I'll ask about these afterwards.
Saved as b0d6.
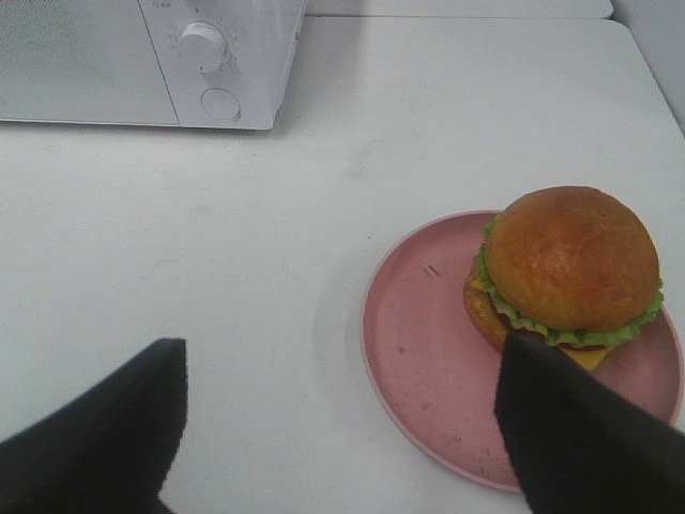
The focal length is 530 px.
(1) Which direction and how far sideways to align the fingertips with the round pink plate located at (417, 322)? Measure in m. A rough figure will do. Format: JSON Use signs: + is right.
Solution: {"right_m": 0.06}
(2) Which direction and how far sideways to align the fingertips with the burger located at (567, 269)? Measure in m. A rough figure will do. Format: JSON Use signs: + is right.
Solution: {"right_m": 0.13}
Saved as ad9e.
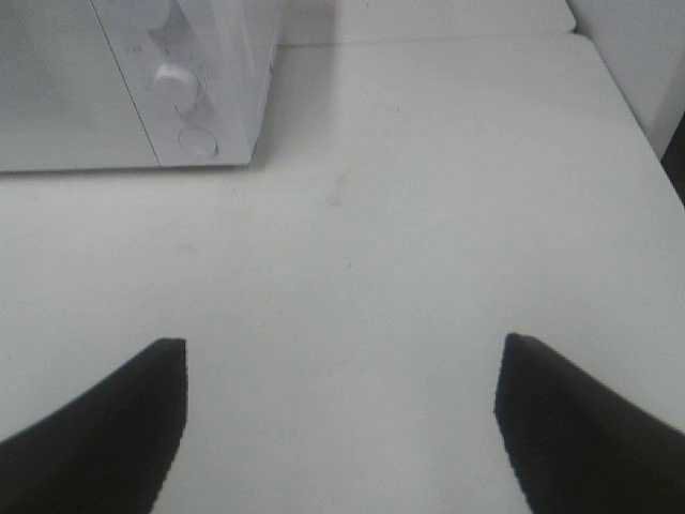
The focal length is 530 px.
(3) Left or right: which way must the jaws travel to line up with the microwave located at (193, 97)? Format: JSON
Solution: {"estimate": "left"}
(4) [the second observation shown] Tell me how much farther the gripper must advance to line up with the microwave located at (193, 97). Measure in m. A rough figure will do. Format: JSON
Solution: {"estimate_m": 0.37}
